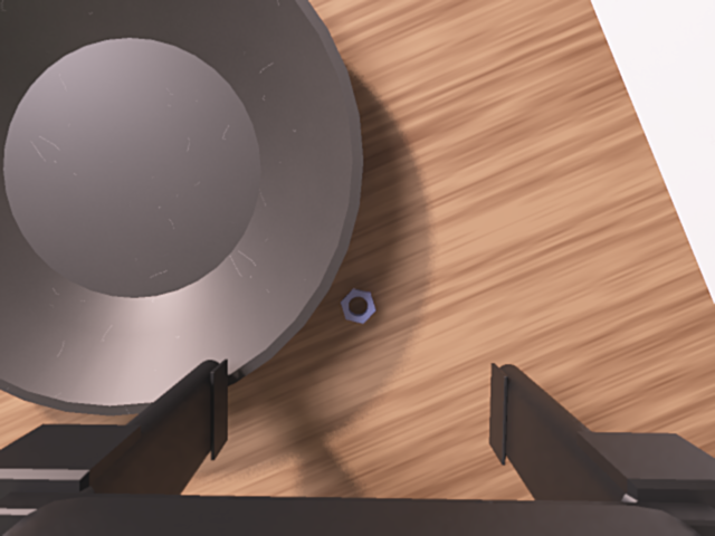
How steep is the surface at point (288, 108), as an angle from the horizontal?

35°

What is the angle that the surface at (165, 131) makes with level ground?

0°

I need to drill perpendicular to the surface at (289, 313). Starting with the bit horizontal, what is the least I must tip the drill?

54°

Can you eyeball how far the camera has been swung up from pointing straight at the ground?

3°

